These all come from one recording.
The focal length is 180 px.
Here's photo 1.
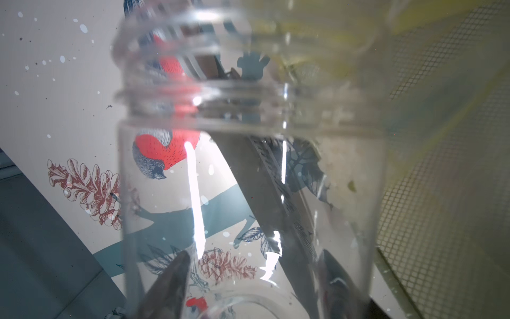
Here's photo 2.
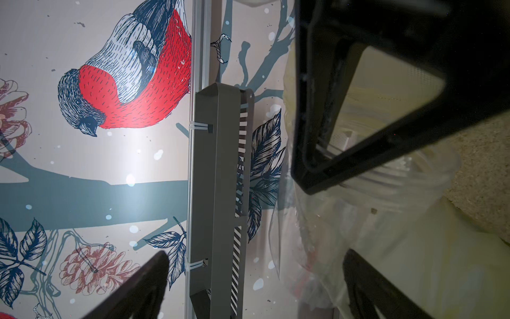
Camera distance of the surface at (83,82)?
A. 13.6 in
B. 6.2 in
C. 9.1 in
A.
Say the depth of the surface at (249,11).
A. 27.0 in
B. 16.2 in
B.
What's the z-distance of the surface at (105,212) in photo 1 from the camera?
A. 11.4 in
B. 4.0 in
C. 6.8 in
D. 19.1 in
D.
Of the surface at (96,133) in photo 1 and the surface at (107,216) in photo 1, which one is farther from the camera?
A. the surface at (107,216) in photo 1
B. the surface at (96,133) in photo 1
A.
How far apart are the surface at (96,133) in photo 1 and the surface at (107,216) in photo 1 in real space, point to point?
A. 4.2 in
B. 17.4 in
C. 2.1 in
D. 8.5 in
D.
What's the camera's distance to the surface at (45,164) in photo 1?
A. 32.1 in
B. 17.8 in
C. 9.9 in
B.
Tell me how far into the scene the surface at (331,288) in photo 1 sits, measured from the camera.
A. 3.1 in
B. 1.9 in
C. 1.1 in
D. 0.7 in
A.
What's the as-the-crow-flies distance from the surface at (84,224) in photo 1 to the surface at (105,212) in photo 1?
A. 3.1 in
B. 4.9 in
A.
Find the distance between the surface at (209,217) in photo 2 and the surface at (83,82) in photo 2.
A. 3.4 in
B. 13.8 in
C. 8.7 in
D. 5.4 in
B.
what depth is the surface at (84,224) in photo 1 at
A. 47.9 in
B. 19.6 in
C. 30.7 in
B.
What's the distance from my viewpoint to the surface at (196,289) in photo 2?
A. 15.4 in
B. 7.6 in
A.
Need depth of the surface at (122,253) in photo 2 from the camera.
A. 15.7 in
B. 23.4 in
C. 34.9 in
A.
